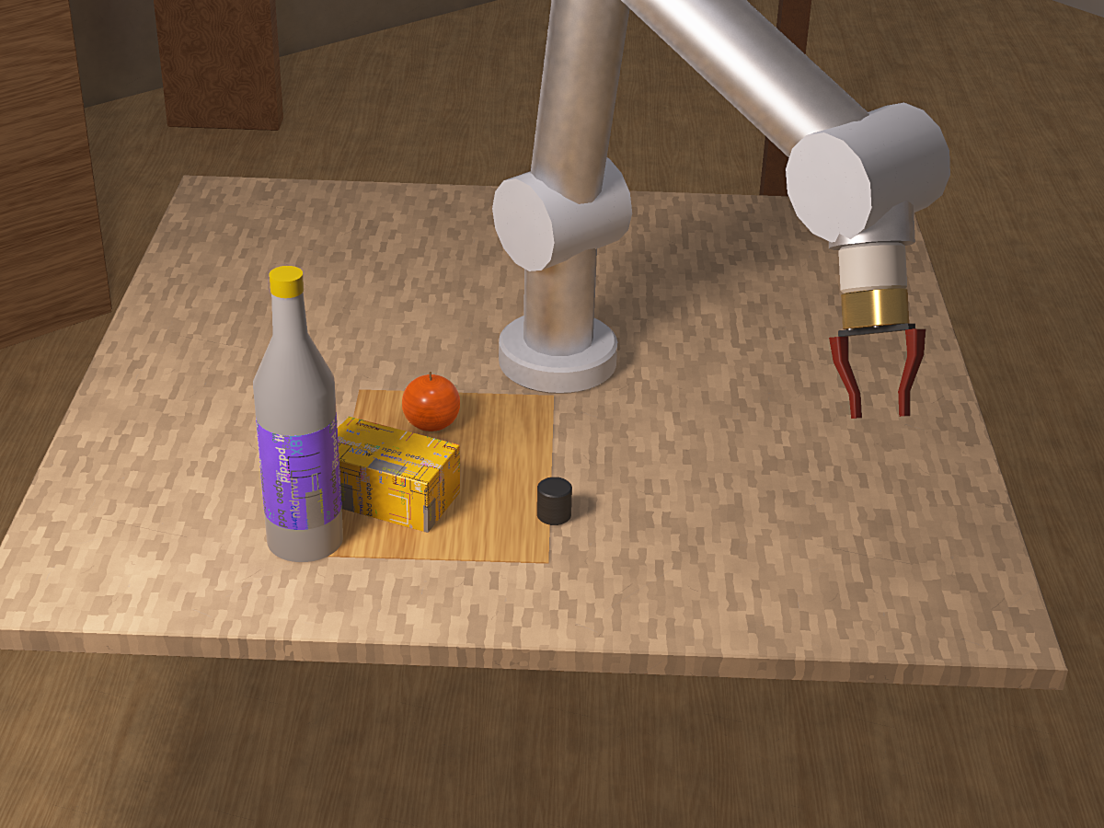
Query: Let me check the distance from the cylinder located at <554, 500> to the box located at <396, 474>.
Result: about 16 cm
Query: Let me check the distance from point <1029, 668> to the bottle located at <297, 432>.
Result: about 71 cm
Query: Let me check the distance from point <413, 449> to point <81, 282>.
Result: about 185 cm
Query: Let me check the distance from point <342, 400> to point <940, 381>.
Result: about 69 cm
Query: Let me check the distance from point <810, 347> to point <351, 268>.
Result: about 59 cm
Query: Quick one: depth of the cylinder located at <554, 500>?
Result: about 168 cm
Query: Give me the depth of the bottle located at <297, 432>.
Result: about 156 cm
